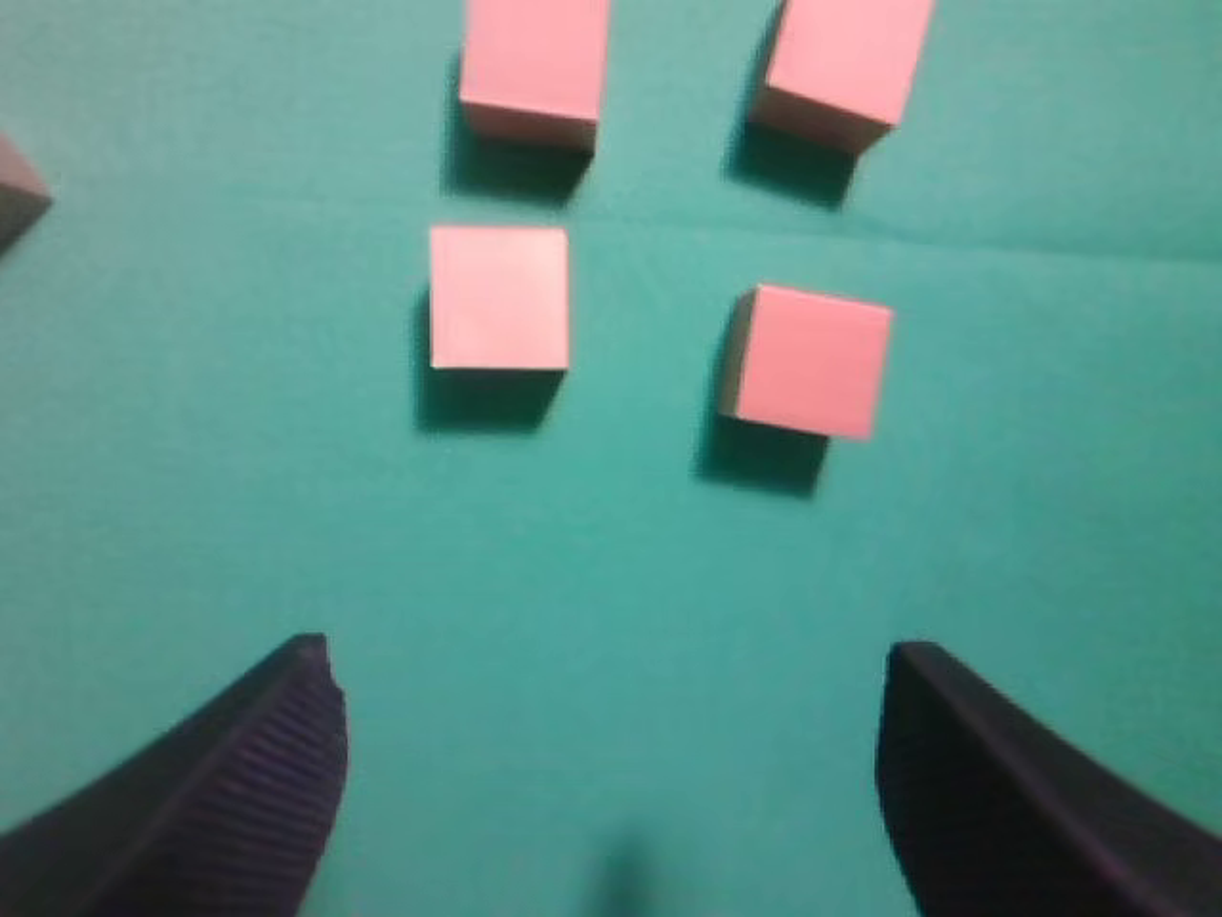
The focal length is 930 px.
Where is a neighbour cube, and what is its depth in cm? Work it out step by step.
Pixel: (837, 81)
Endpoints: (776, 40), (909, 82)
Size in the image = sqrt((909 - 776)^2 + (82 - 40)^2) = 139 px
True size: about 3.0 cm
Depth = focal length * true size / size in the image = 930 * 3.0 / 139 = 20.1 cm
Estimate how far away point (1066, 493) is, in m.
0.239
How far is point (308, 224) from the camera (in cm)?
22.9
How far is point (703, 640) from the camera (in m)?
0.238
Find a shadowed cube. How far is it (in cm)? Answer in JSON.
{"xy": [23, 190], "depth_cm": 21.2}
